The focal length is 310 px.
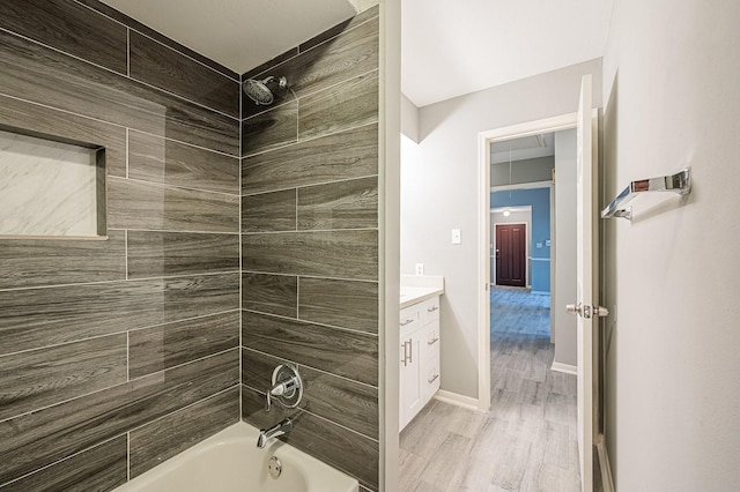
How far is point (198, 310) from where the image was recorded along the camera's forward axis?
4.53 feet

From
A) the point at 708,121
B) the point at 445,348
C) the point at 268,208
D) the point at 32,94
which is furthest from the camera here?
the point at 445,348

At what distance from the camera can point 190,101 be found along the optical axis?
4.44 ft

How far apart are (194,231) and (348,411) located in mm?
993

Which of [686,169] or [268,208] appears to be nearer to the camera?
[686,169]

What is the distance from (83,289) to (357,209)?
0.97 m

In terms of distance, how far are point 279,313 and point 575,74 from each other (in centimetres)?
251

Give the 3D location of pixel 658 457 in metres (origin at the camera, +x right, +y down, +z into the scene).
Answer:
(0.72, 0.53, 0.79)

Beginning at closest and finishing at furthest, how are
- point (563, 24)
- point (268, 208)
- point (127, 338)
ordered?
point (127, 338)
point (268, 208)
point (563, 24)

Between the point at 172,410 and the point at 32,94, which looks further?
the point at 172,410

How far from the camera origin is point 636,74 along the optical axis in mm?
1114

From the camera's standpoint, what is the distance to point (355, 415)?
3.91 ft

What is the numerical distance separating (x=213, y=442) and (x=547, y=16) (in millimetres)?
2740

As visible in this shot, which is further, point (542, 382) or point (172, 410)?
point (542, 382)

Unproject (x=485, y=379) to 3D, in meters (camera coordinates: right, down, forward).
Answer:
(0.91, 1.06, 2.50)

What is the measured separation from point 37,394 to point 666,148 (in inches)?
75.1

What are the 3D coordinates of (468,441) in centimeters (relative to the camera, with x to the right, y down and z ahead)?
(66, 130, 209)

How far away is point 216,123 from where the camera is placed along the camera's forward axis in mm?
1465

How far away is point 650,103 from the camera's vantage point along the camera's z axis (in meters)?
0.93

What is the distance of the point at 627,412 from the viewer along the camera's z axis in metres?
1.21

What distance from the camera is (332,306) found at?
125 centimetres

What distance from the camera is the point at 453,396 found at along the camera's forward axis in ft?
8.63

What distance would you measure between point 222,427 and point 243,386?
0.63 ft
